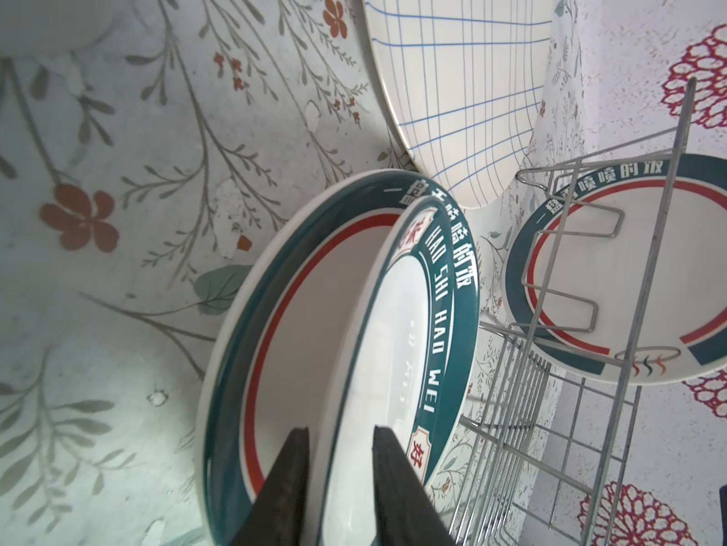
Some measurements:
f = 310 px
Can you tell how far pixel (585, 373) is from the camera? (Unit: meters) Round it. Its depth is about 0.25 meters.
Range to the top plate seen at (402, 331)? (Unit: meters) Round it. Estimated at 0.18 meters.
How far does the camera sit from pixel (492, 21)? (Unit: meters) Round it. I'd estimate 0.23 meters.
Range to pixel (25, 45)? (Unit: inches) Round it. 3 inches, roughly.
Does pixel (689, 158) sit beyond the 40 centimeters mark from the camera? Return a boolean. false
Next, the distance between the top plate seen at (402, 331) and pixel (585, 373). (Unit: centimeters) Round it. 16 centimeters
